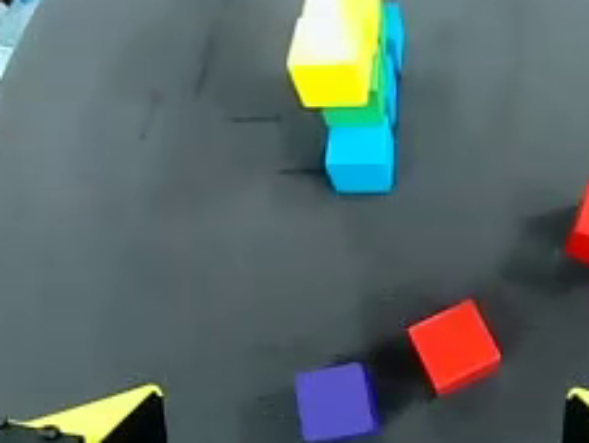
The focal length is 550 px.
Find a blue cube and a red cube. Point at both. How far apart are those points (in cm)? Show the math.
Blue cube: at (355, 147), depth ≈ 27.3 cm
Red cube: at (454, 342), depth ≈ 22.5 cm
Offset across the image ≈ 9.6 cm
Depth offset = 27.3 - 22.5 = 4.8 cm
Straight-line distance = √(offset across the image² + depth offset²) = √(9.6² + 4.8²) = 10.7 cm
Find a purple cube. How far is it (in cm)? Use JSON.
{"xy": [332, 394], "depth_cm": 22.1}
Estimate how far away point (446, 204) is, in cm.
28.6
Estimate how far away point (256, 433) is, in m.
0.246
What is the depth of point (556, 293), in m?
0.255
